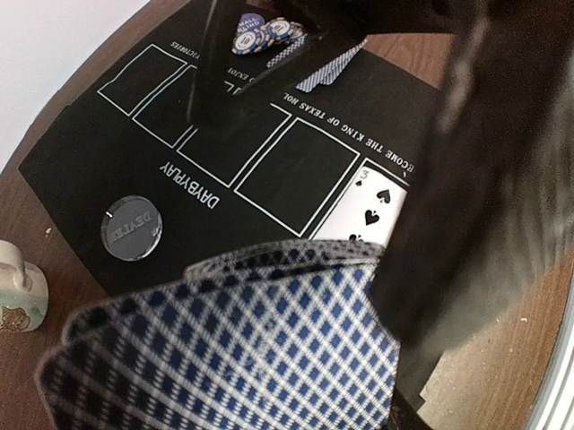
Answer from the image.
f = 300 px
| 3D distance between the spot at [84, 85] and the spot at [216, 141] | 9.9 inches |
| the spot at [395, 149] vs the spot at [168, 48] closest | the spot at [395, 149] |
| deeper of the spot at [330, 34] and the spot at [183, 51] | the spot at [183, 51] |
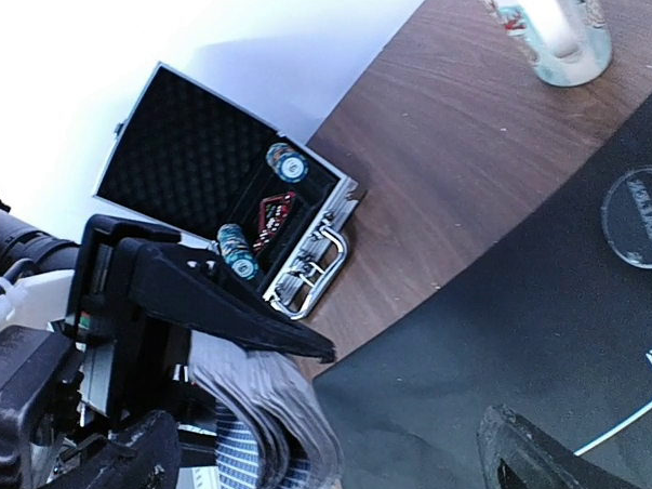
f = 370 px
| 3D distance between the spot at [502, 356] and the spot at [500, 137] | 6.8 inches |
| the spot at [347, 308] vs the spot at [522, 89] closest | the spot at [522, 89] |
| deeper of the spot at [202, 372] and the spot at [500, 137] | the spot at [500, 137] |
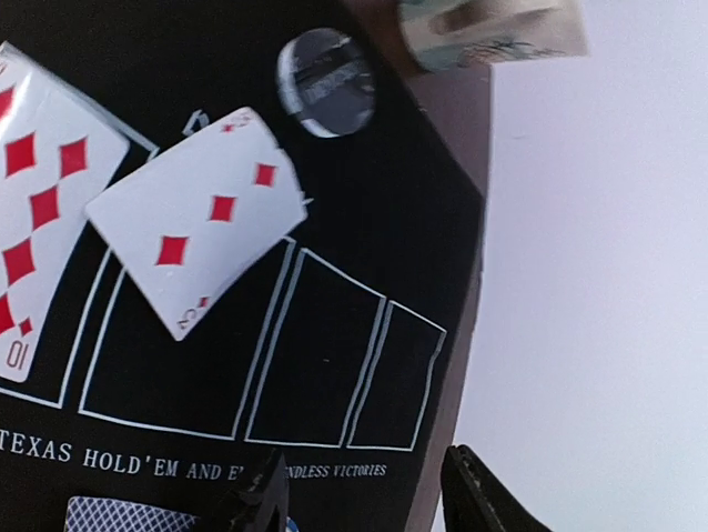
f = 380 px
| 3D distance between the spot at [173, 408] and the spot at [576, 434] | 14.0 inches |
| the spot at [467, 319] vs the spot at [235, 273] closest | the spot at [235, 273] |
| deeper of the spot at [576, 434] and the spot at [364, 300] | the spot at [576, 434] |
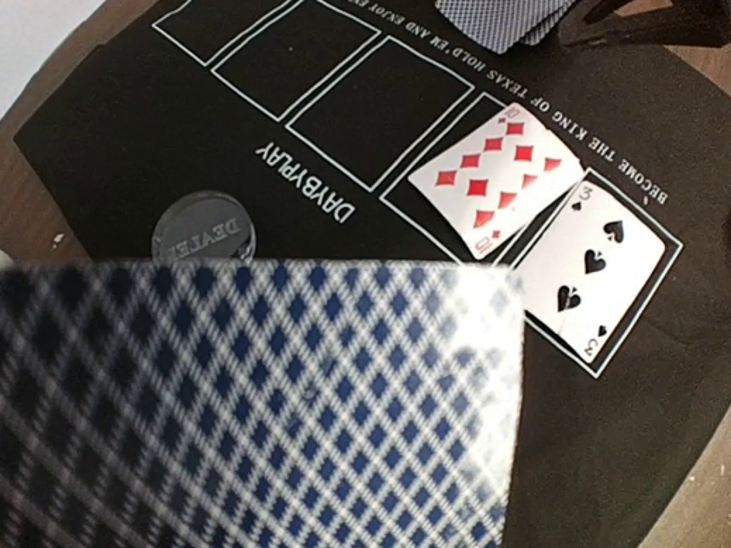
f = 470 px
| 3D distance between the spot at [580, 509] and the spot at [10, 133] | 19.6 inches |
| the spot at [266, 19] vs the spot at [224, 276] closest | the spot at [224, 276] |
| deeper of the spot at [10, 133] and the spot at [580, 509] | the spot at [10, 133] |
